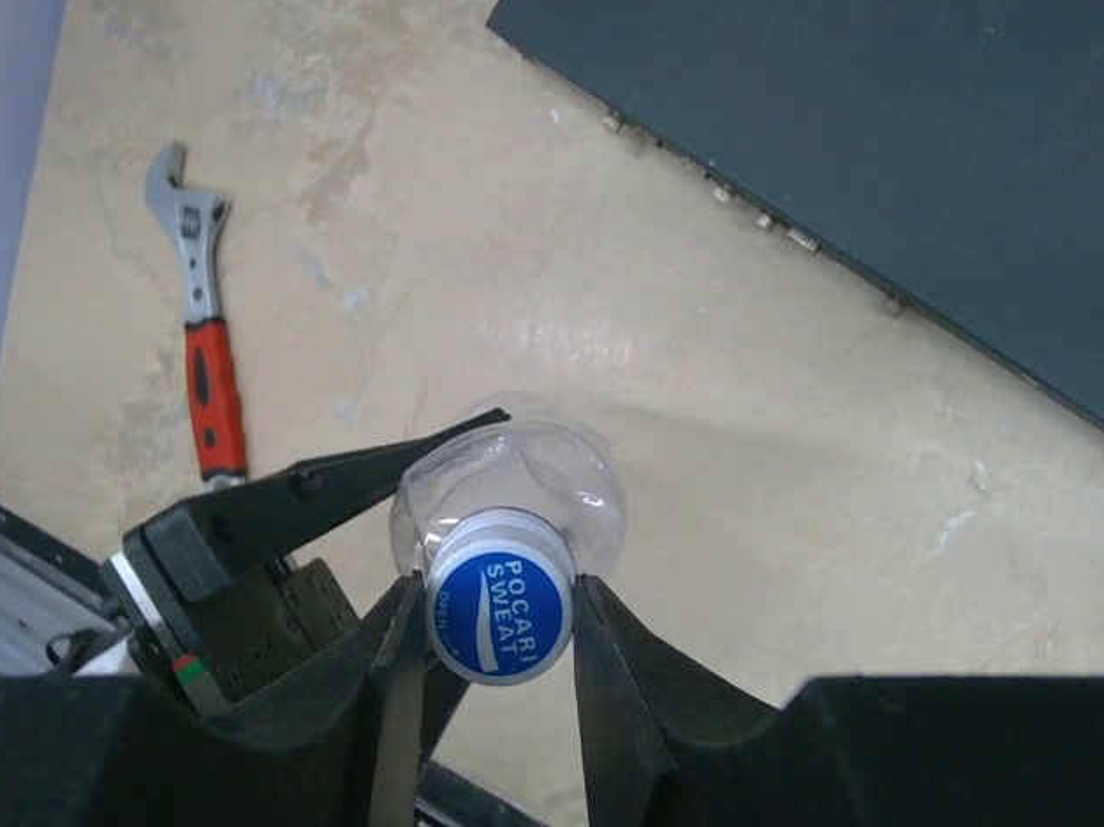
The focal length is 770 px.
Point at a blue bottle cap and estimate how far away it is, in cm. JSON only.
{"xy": [500, 579], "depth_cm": 13.4}
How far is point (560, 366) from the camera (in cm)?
41.9
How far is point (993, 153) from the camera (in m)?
0.296
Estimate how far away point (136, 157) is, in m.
0.548
